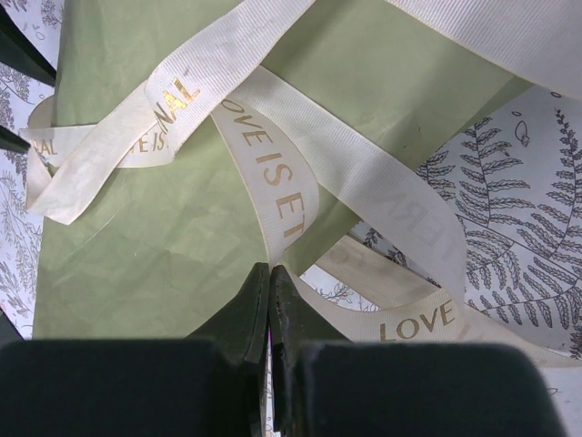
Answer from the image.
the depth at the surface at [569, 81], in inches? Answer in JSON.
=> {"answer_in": 6}
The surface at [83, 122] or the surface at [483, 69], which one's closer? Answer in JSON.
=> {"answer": "surface at [483, 69]"}
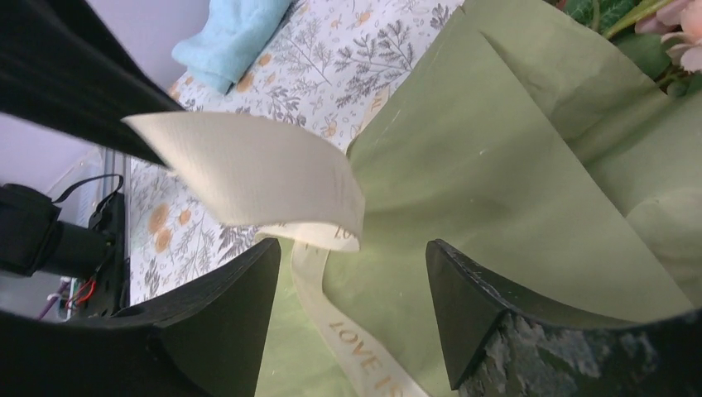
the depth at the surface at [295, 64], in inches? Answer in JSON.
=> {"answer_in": 16}
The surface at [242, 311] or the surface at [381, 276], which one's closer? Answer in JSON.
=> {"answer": "surface at [242, 311]"}
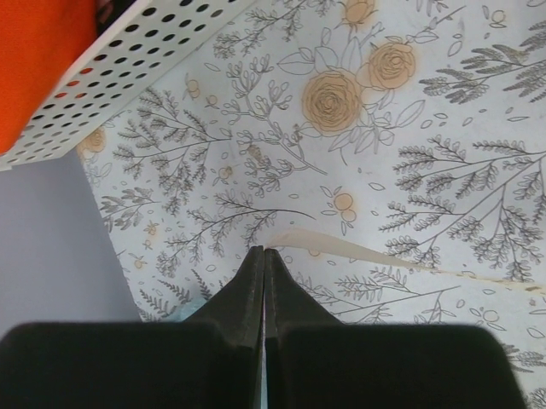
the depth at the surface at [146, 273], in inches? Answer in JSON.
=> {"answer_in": 13}
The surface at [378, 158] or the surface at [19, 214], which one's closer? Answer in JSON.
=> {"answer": "surface at [378, 158]"}
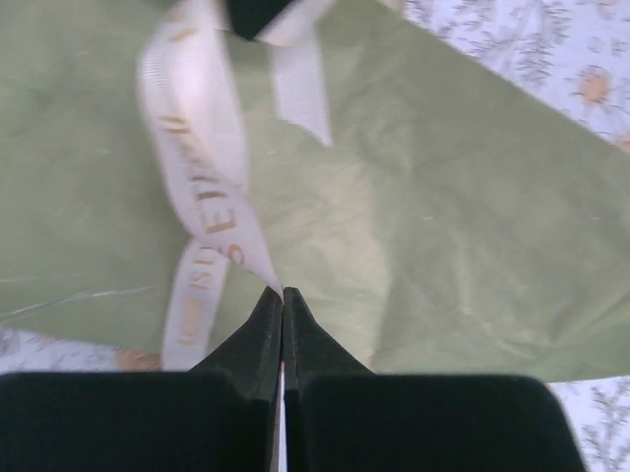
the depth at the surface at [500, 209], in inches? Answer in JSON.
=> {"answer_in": 8}
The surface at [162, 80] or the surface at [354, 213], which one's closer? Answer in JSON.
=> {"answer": "surface at [162, 80]"}
